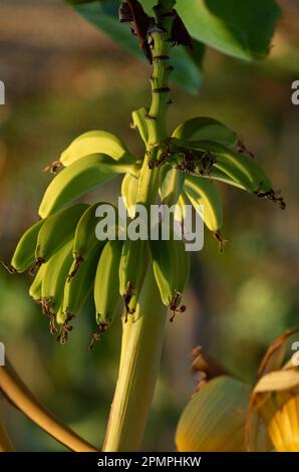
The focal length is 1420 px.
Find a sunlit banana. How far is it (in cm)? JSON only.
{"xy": [107, 285], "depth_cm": 167.3}
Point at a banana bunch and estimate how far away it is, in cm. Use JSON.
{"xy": [128, 259], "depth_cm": 160.8}
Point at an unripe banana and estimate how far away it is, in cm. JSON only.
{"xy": [81, 180], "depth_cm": 173.0}
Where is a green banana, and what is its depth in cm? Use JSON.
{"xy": [76, 294], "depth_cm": 167.9}
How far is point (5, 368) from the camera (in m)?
1.61
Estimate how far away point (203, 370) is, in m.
1.85
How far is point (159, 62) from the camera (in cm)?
161.0
